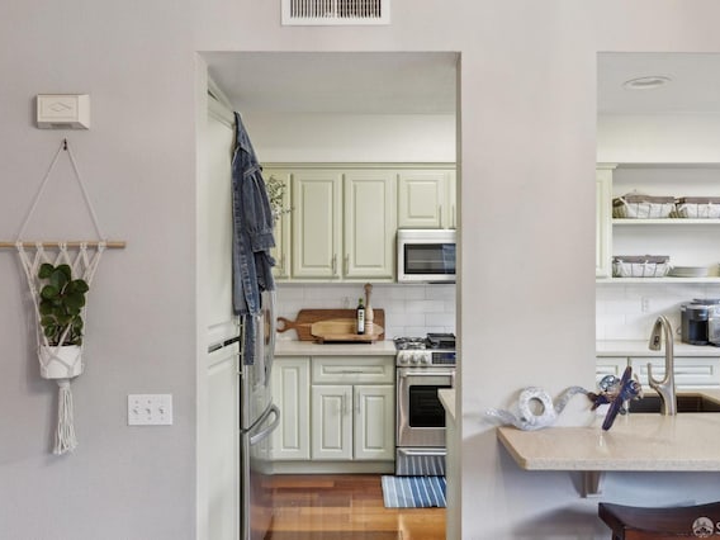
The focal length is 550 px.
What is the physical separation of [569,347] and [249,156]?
160cm

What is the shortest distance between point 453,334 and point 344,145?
173 centimetres

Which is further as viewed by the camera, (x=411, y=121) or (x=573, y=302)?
(x=411, y=121)

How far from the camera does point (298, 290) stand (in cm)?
457

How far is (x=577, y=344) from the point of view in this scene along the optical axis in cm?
193

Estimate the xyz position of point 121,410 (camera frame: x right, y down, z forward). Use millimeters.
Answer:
(-834, 489, 1949)

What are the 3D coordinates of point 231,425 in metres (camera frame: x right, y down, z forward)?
(-0.58, 0.70, 2.49)

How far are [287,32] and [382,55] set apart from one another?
1.11 feet

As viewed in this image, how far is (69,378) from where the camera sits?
6.17 ft

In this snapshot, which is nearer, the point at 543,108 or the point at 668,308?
the point at 543,108

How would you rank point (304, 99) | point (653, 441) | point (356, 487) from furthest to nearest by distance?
point (356, 487)
point (304, 99)
point (653, 441)

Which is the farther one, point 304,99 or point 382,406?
point 382,406

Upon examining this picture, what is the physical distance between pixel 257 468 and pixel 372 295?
1987 mm

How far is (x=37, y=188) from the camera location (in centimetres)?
195

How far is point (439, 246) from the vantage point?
163 inches

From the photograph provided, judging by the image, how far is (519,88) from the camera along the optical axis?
76.2 inches

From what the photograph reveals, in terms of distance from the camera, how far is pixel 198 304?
1.95 meters

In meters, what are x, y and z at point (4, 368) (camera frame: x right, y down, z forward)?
(-1.24, 0.34, 1.95)

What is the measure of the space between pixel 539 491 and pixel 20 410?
1837 mm

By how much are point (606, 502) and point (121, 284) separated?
6.15ft

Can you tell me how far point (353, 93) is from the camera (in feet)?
7.85

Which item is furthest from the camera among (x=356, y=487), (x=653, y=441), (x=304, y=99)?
(x=356, y=487)

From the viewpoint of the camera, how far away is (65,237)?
6.38 ft
